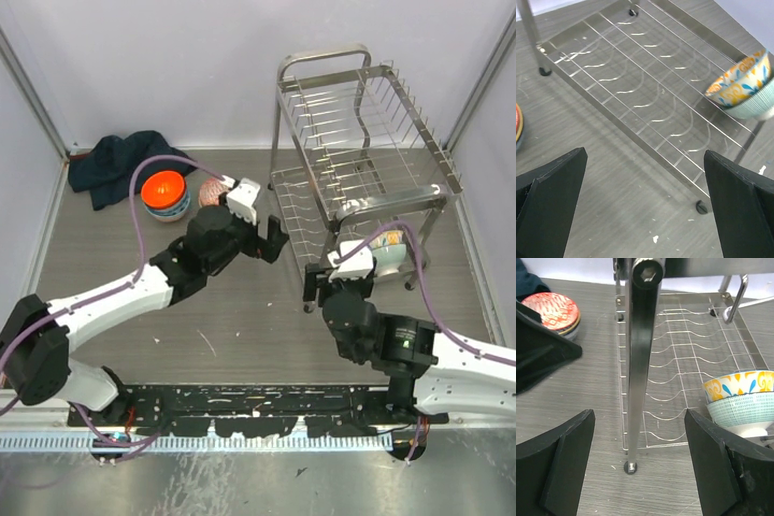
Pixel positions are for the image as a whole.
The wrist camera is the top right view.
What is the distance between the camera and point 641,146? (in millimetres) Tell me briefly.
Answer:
The z-distance from the camera to point 641,146 is 333 millimetres.
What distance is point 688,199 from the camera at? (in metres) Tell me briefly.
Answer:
The camera is separated from point 688,199 by 0.35 metres.
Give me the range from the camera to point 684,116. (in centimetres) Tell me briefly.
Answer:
In camera coordinates, point 684,116 has a depth of 42 centimetres.
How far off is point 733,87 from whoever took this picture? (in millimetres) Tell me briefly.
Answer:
The estimated depth of point 733,87 from the camera is 319 millimetres.
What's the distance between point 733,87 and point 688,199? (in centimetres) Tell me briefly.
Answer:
Point 688,199 lies at a distance from point 733,87 of about 19 centimetres.
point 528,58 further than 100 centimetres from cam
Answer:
no
